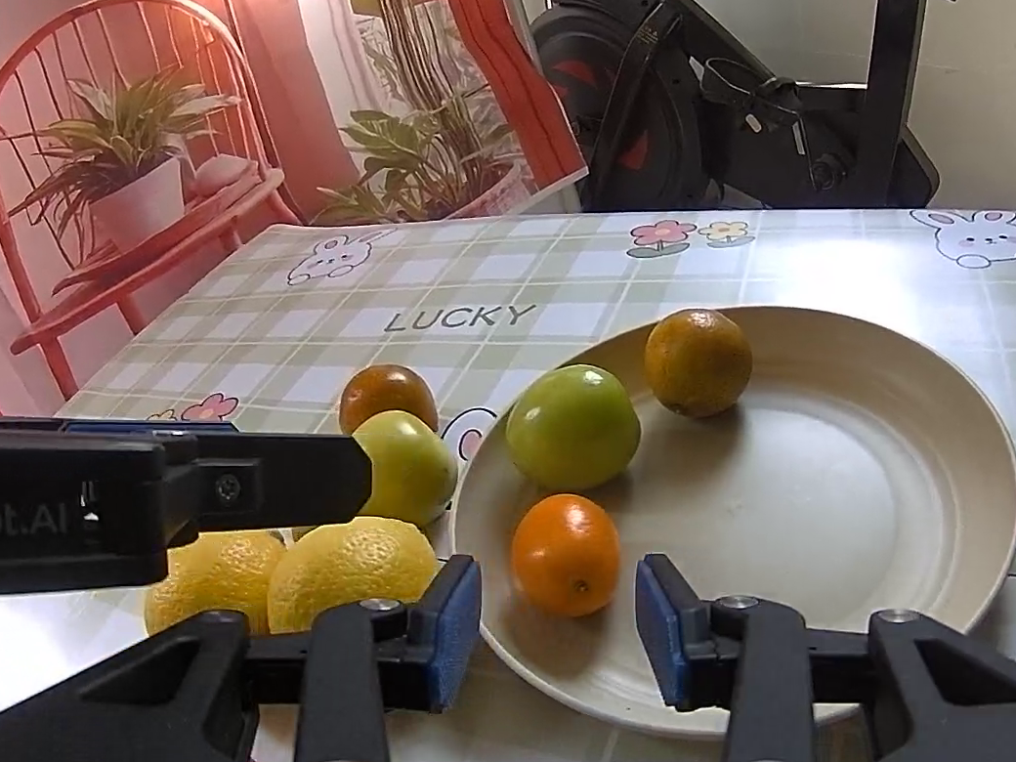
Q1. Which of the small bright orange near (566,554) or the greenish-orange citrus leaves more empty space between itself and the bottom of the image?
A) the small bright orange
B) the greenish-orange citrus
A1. B) the greenish-orange citrus

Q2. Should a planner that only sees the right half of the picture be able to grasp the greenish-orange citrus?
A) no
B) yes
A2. B) yes

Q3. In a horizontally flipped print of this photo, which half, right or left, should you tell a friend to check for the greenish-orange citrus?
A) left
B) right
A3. A) left

